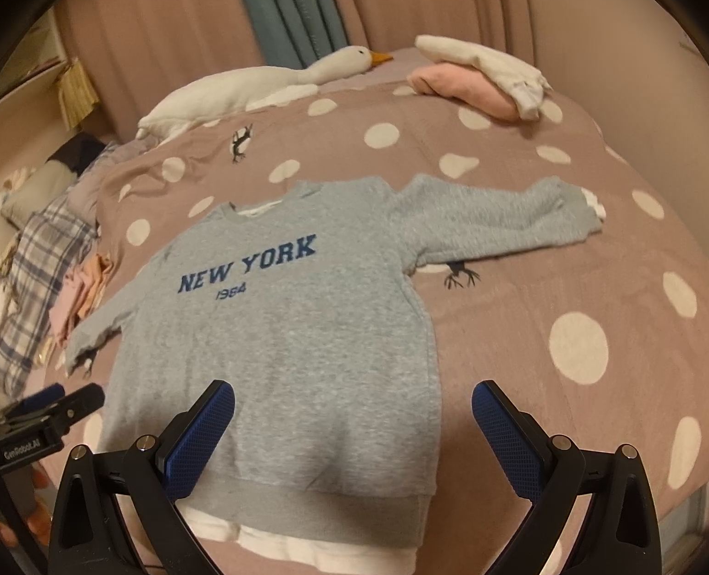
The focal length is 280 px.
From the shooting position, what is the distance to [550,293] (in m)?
0.222

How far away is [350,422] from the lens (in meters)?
0.190

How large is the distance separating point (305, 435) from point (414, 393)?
0.089 metres

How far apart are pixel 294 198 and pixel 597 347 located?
1.410 feet

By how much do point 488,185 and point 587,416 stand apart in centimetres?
31.0

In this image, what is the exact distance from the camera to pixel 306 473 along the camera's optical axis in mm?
170

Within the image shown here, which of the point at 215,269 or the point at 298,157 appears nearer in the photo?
the point at 215,269

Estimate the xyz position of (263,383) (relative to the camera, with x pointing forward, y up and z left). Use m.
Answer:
(0.228, -0.083, 0.080)

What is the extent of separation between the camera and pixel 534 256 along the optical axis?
254 mm

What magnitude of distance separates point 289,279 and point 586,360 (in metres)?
0.299

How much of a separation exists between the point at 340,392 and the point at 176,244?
0.426 metres

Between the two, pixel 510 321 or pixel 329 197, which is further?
pixel 329 197

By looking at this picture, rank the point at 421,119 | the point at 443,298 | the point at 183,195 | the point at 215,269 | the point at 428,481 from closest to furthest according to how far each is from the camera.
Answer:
the point at 428,481
the point at 443,298
the point at 215,269
the point at 421,119
the point at 183,195

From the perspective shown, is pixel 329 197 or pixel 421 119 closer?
pixel 329 197

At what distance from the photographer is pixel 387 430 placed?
0.590 feet

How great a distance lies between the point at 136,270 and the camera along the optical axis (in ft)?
1.501

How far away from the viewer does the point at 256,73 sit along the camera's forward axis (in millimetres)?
621

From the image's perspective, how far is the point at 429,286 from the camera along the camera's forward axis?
0.262m

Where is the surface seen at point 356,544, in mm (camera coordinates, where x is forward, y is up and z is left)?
(129, -168, -1)

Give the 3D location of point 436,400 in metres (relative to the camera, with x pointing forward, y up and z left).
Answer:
(0.187, -0.081, -0.059)

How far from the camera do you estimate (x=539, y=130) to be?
1.361 feet

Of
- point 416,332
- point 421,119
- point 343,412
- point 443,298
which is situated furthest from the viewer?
point 421,119

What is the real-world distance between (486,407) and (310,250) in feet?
0.885
